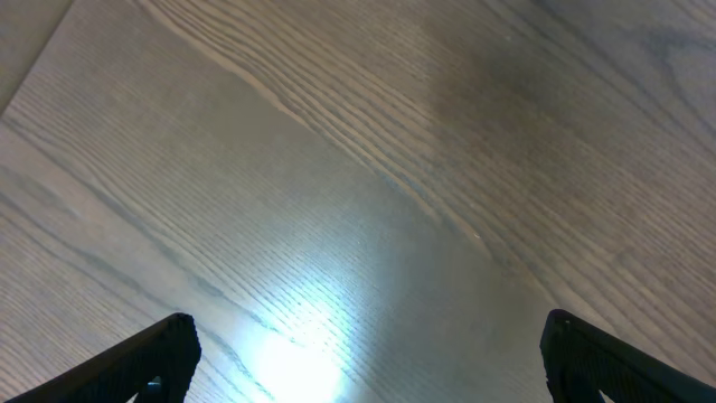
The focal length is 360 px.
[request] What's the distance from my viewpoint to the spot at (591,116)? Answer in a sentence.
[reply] The camera is 34 centimeters from the spot at (591,116).
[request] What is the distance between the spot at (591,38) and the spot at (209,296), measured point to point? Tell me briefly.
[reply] Roughly 46 centimeters.
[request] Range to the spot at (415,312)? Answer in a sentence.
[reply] I'd say 36 centimeters.
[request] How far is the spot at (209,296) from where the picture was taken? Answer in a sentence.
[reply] The camera is 38 centimeters from the spot at (209,296).
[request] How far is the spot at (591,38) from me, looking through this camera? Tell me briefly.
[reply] Approximately 34 centimeters.
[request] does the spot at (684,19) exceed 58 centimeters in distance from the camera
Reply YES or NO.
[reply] NO
